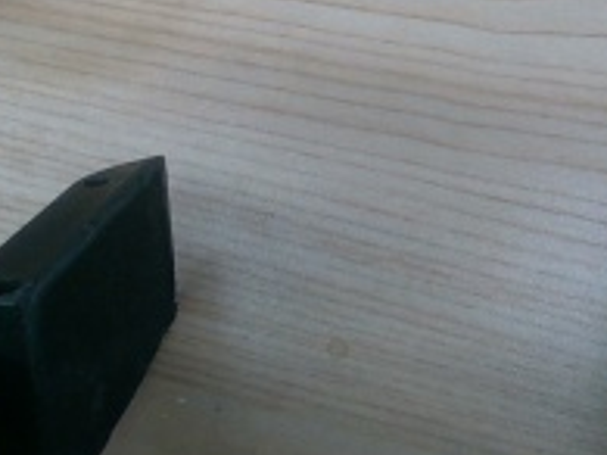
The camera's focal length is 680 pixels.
Query: Q: distance between the spot at [440, 250] and the spot at [150, 394]?
1. 7.0 centimeters 2. 4.8 centimeters 3. 10.4 centimeters
Result: 2.
Query: The spot at [178, 300]: less than 5 centimeters from camera?
1. No 2. Yes
Result: 1.
Query: What's the straight distance from the spot at [387, 306] over to the spot at [178, 300]?
1. 1.7 centimeters 2. 0.9 centimeters 3. 0.5 centimeters 4. 3.2 centimeters
Result: 4.
Query: Say the depth of the spot at [150, 394].
1. 5.4 centimeters 2. 10.1 centimeters 3. 19.1 centimeters 4. 2.8 centimeters
Result: 2.
Query: If I drew a straight line from the spot at [188, 297] to the spot at [543, 135], how long would it be?
1. 1.4 centimeters 2. 0.7 centimeters 3. 3.0 centimeters 4. 6.4 centimeters
Result: 4.
Query: Find the depth of the spot at [543, 135].
1. 11.1 centimeters 2. 33.7 centimeters 3. 19.3 centimeters 4. 6.4 centimeters
Result: 1.
